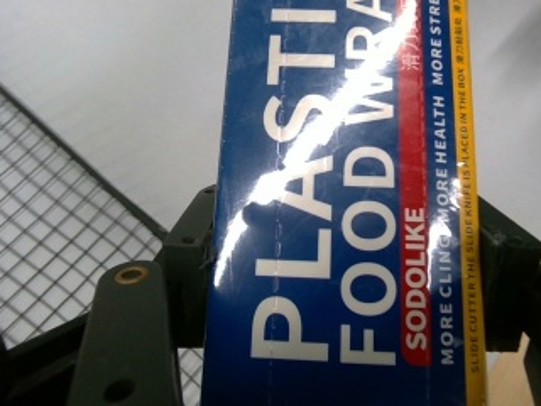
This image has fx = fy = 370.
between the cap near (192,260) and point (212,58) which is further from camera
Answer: I can't tell, because I don't see any cap.
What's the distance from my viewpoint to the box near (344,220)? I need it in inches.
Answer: 2.9 inches or so.
